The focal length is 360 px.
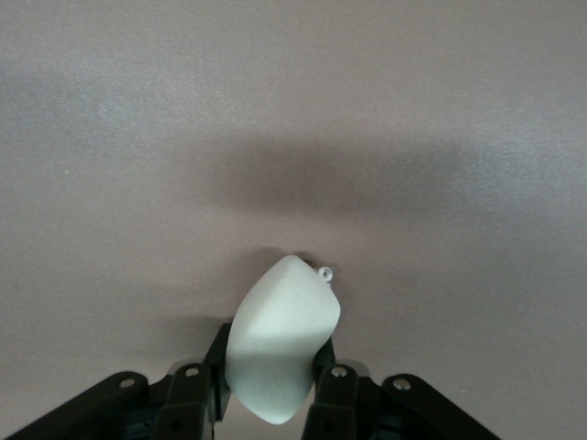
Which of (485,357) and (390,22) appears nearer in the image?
(390,22)

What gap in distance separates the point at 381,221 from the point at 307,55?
7.3cm

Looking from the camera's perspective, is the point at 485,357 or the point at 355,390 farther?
the point at 485,357

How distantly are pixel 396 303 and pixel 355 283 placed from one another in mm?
22

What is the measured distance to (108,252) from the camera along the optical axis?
0.15 metres

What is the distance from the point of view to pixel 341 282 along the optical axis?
0.16 m

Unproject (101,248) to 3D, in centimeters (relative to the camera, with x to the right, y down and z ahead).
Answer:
(-8.3, 1.1, 15.0)

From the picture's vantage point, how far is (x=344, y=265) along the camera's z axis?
15.6cm

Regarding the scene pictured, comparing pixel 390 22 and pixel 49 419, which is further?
pixel 390 22

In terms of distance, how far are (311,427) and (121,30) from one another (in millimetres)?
147

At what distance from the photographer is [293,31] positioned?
13.5cm

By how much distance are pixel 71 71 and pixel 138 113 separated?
0.03m

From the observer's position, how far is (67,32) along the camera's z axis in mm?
131

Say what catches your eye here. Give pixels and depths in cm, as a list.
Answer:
- bun [282,344]: 13.0 cm

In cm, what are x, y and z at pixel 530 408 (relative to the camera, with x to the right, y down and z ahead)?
(11.8, 9.3, 17.8)

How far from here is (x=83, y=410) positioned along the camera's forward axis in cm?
9.6

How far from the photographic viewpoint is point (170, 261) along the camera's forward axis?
0.15 meters

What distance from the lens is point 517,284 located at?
0.16 m
